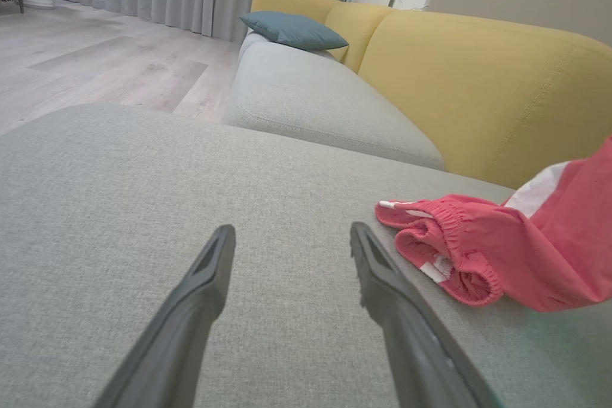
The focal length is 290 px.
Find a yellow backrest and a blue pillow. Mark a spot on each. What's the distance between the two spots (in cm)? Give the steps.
Yellow backrest: pixel (515, 91), depth ≈ 63.0 cm
Blue pillow: pixel (294, 30), depth ≈ 155.2 cm
Difference across the image ≈ 84.0 cm
Depth difference = 155.2 - 63.0 = 92.2 cm
Straight-line distance = √(difference across the image² + depth difference²) = √(84.0² + 92.2²) = 124.7 cm
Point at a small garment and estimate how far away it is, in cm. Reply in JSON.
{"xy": [552, 271], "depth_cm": 21.0}
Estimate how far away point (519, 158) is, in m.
0.66
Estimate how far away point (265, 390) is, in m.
0.17
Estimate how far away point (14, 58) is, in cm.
138.6
